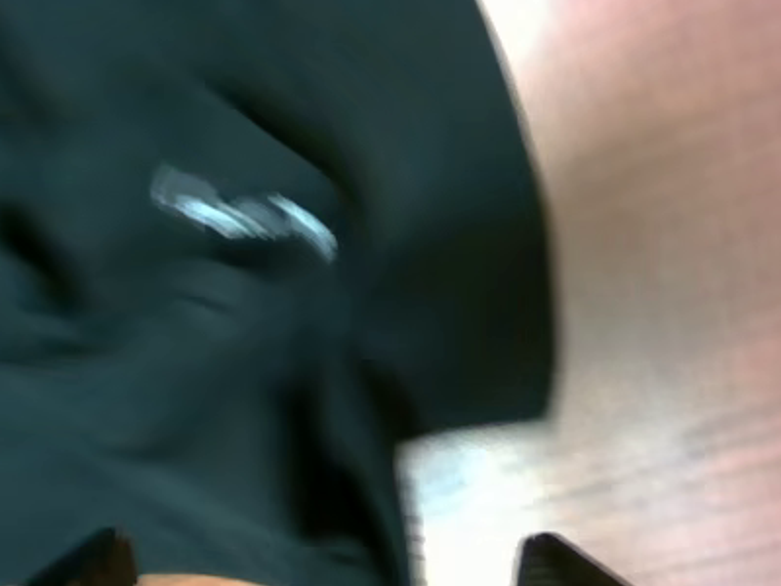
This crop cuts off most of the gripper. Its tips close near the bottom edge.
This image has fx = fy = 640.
Need the left-right offset of the black garment at (20, 366) wrt the fingertips. Answer in centimeters. Round it.
=> left: 12
Along the gripper's axis, how far is the black garment at (20, 366) ahead of the jaws (centimeters)? Round it. Number only.
=> 14
